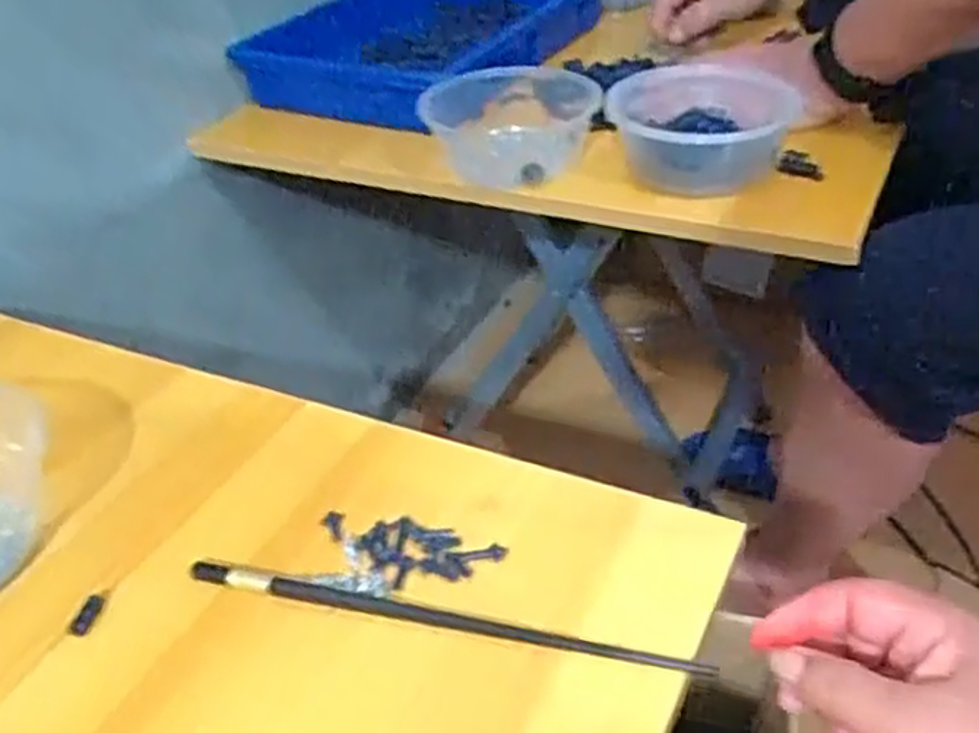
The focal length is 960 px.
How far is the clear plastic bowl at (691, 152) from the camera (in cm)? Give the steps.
Edges: (604, 114), (802, 114)
Actual span: about 15.0 cm
Span in the image = 802 - 604 = 198 px
Depth = focal length * actual span / span in the image = 960 * 15.0 / 198 = 72.7 cm
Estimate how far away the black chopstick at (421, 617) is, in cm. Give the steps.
Edges: (189, 568), (716, 674)
Actual span: about 22.8 cm
Span in the image = sqrt((716 - 189)^2 + (674 - 568)^2) = 538 px
Depth = focal length * actual span / span in the image = 960 * 22.8 / 538 = 40.7 cm
